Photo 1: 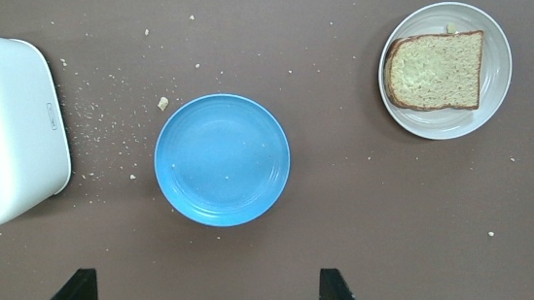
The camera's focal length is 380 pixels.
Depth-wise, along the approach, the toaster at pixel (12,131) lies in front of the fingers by 26 cm.
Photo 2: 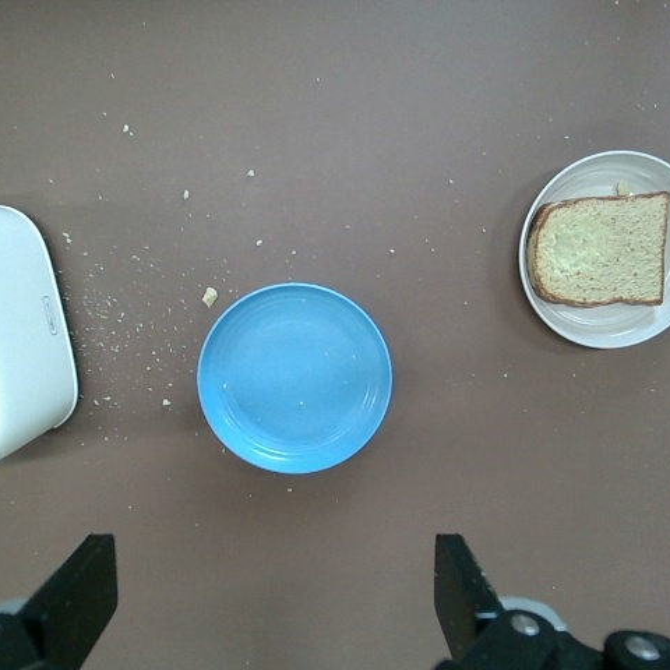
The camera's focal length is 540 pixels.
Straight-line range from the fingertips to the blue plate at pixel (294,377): 41 cm.
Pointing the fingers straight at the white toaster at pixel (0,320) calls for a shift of 24 cm to the left and 6 cm up.
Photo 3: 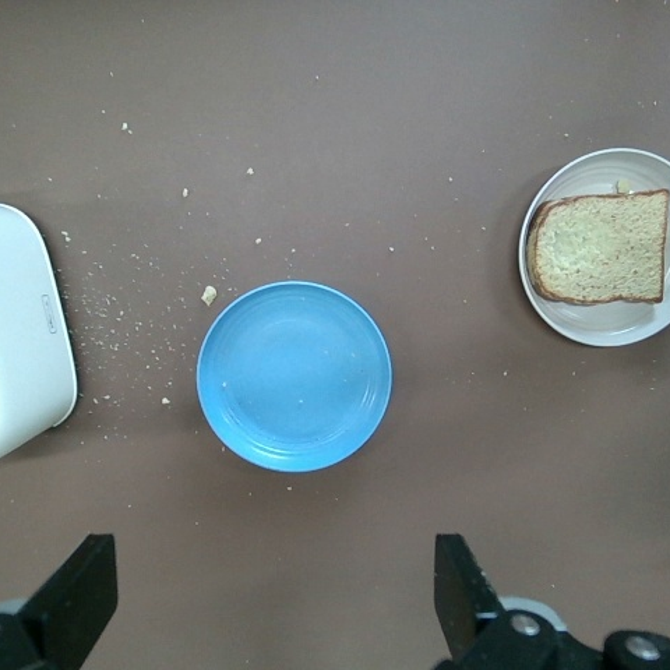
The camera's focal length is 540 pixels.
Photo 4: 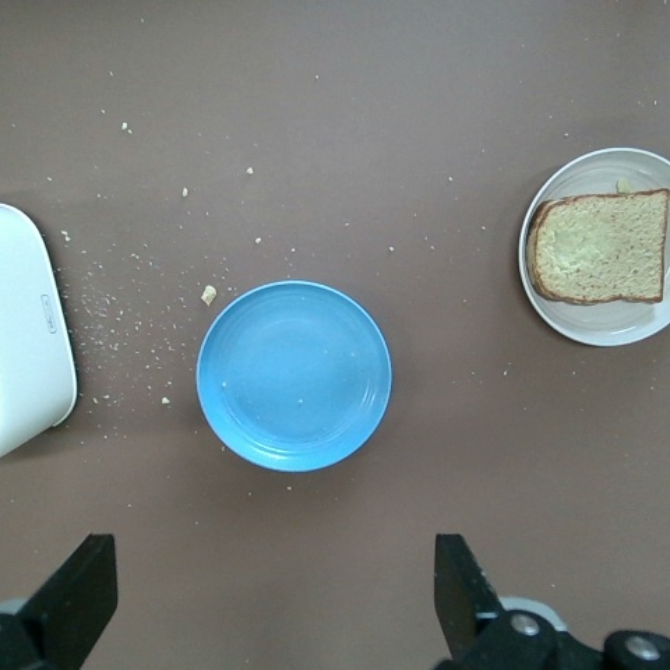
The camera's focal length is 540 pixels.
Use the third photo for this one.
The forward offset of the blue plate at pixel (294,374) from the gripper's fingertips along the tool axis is 41 cm.
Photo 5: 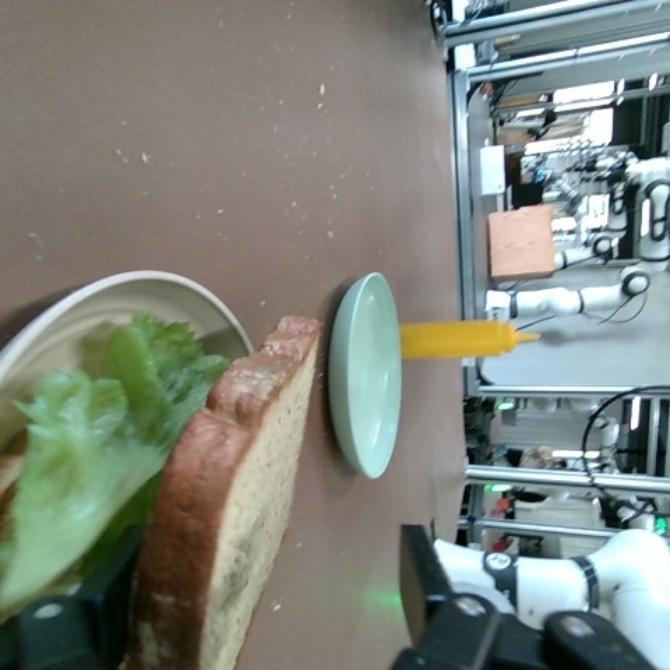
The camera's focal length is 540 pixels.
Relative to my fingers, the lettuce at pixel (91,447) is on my left.
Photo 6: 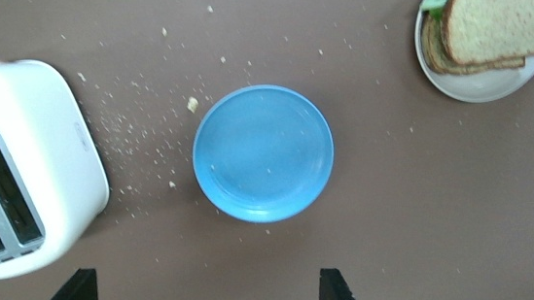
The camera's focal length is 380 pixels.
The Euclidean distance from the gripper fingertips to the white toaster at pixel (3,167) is 32 cm.
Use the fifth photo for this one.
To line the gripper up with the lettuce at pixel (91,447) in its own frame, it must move 3 cm up.
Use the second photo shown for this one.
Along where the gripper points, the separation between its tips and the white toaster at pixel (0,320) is 27 cm.
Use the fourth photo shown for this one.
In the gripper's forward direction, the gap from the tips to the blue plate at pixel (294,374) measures 41 cm.
